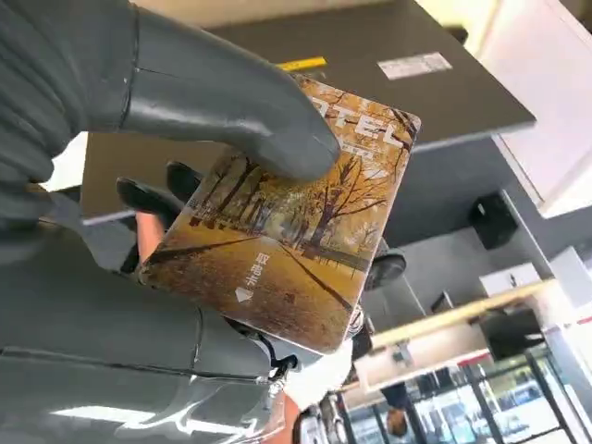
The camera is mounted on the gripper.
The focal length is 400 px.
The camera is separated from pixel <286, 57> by 41 centimeters.
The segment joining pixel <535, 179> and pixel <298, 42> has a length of 38 centimeters.
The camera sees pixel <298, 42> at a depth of 42 centimeters.
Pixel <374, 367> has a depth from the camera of 276 centimeters.
